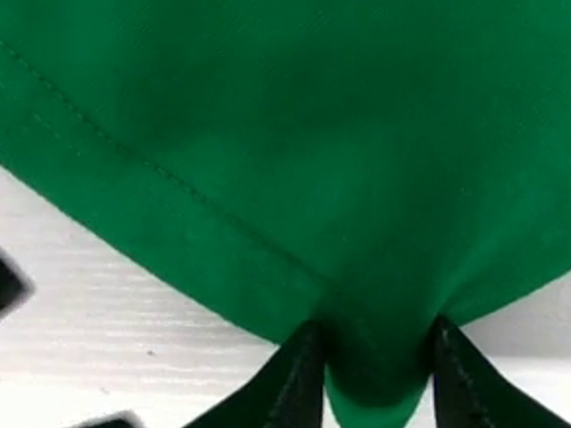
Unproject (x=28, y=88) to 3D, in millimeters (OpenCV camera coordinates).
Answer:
(-42, -21, 135)

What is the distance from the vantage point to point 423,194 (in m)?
0.126

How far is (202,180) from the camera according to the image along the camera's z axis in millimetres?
135

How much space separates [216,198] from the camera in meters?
0.136

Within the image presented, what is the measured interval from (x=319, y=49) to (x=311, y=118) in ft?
0.039

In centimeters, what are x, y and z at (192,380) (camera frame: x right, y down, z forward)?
(-2.0, 3.6, 16.9)

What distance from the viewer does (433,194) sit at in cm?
12.5

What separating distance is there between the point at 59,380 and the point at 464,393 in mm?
106

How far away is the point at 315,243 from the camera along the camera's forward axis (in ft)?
0.445

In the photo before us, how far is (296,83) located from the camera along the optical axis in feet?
0.398

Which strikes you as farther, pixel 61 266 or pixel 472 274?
pixel 61 266

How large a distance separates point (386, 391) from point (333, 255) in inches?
1.29

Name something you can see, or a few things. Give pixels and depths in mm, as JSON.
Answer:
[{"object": "plain bright green cotton t-shirt", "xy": [390, 4], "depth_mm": 111}]

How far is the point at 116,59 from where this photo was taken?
0.417 feet

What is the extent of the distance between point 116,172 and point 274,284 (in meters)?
0.034

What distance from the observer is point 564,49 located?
108 mm
